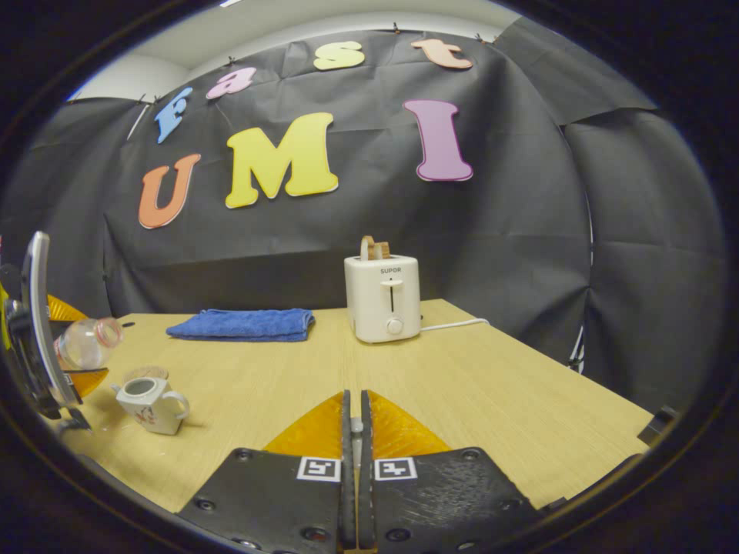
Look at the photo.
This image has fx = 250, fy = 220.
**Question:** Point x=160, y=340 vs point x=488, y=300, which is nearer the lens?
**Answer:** point x=160, y=340

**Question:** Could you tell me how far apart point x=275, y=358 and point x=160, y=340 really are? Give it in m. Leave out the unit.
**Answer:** 0.367

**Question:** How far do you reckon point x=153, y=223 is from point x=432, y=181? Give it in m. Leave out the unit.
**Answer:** 0.988

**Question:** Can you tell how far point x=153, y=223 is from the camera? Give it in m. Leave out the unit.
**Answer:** 0.683

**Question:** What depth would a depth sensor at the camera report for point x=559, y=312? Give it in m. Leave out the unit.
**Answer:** 0.634

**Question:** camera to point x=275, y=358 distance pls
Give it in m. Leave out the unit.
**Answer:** 0.402

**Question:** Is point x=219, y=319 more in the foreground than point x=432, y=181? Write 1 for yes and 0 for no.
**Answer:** 1

